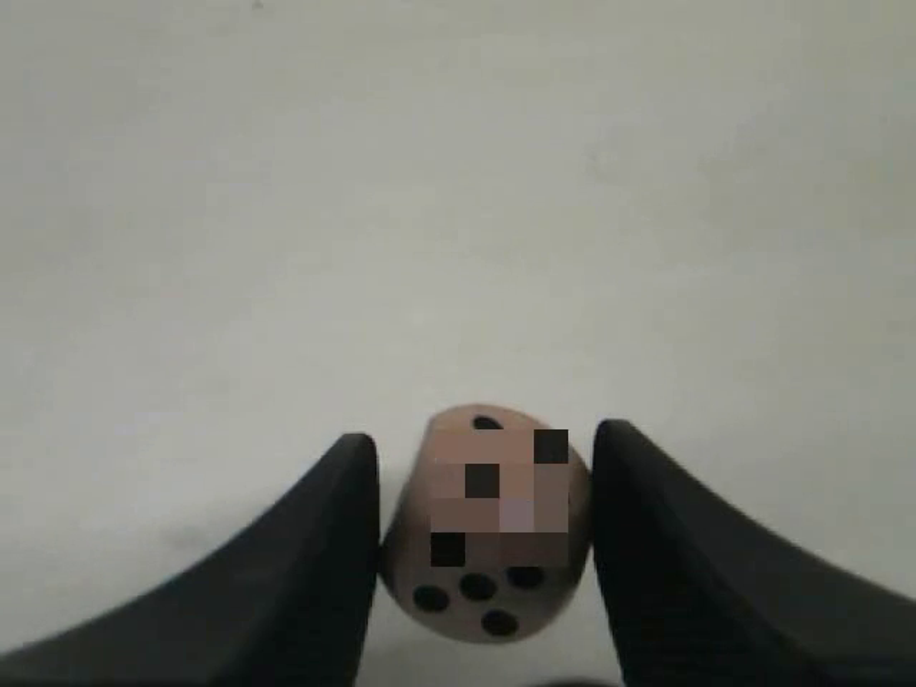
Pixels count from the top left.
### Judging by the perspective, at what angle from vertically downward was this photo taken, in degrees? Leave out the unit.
15

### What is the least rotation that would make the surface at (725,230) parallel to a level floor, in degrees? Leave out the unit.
0

